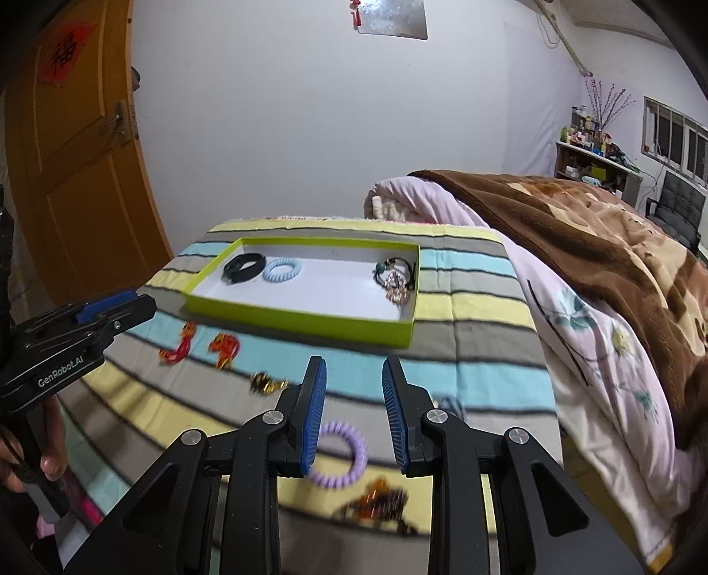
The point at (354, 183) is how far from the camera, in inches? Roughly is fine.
53 in.
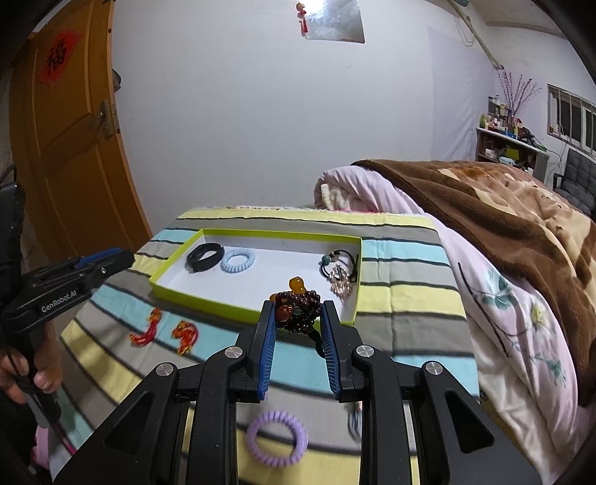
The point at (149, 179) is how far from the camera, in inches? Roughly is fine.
44 in.
